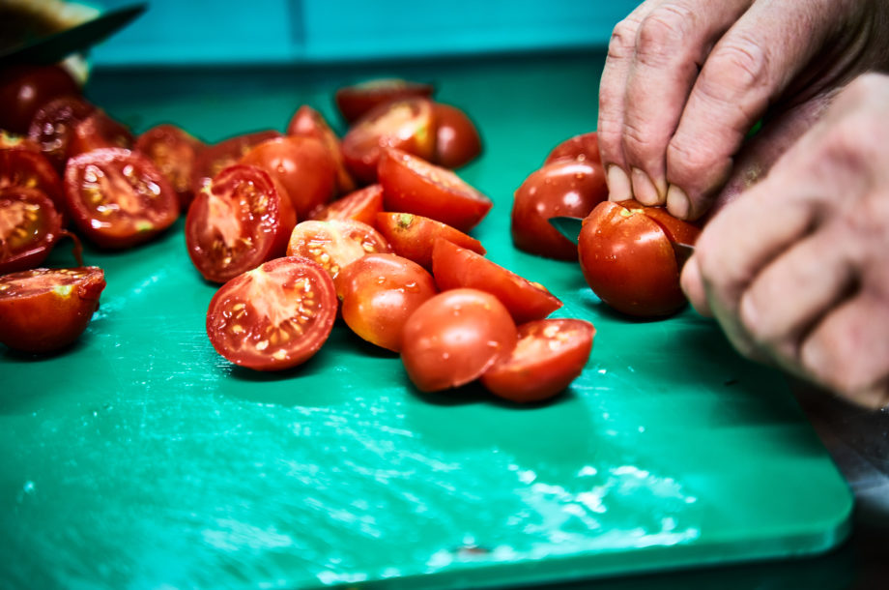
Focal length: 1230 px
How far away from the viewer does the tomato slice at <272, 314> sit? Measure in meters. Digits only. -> 0.396
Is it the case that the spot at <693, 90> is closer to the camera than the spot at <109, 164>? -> yes
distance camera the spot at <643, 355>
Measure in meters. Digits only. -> 0.394
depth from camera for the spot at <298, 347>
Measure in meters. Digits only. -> 0.387
